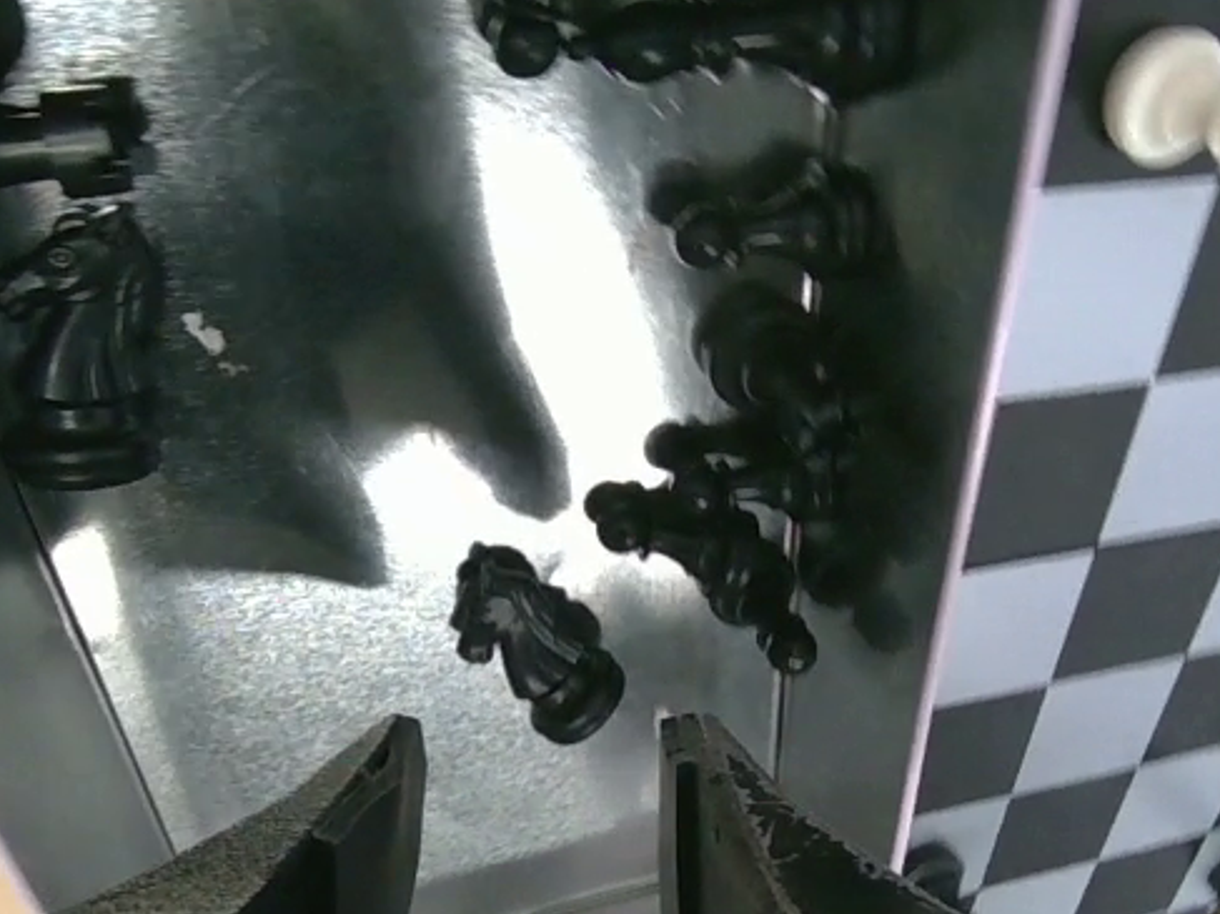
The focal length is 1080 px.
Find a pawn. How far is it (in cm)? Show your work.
Pixel: (1183, 111)
Opposite edges: (1205, 149), (1211, 37)
Size in the image = sqrt((1211 - 1205)**2 + (149 - 37)**2) = 112 px
Real size ~ 1.3 cm
Distance from the camera = focal length * real size / size in the image = 1080 * 1.3 / 112 = 12.5 cm
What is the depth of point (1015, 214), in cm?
10.6
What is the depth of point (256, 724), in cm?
17.6
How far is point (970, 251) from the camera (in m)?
0.115
